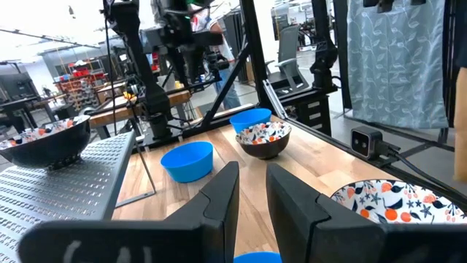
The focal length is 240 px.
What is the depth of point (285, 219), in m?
0.080
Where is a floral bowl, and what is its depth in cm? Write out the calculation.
Position in the image: (258, 137)
Edge pixels: (236, 140), (288, 140)
Size in the image = 288 − 236 = 52 px
Actual size ≈ 12.7 cm
Distance from the camera = focal length × actual size ÷ size in the image = 240 × 12.7 ÷ 52 = 58.6 cm
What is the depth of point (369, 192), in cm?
31.9
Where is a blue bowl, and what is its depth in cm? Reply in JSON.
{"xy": [179, 158], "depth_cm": 61.5}
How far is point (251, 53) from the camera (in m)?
0.796
